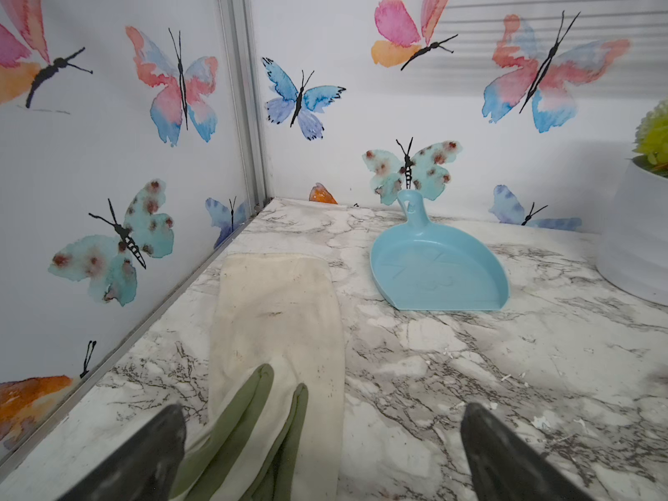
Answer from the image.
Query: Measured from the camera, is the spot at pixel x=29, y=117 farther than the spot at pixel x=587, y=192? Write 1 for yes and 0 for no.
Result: 0
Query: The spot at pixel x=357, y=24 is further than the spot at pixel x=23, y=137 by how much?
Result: ~183 mm
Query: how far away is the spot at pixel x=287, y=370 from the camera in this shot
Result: ~204 mm
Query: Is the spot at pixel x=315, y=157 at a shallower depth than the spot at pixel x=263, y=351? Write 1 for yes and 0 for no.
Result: 0
